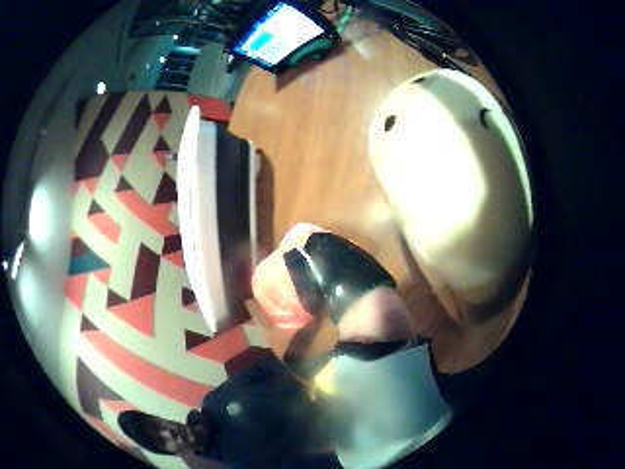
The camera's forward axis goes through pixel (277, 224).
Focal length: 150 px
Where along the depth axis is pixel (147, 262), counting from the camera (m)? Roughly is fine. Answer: Roughly 1.5 metres
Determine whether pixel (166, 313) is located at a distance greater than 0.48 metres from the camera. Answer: Yes
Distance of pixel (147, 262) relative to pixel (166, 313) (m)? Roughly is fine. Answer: Roughly 0.8 metres
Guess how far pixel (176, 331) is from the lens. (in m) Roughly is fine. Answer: Roughly 1.0 metres
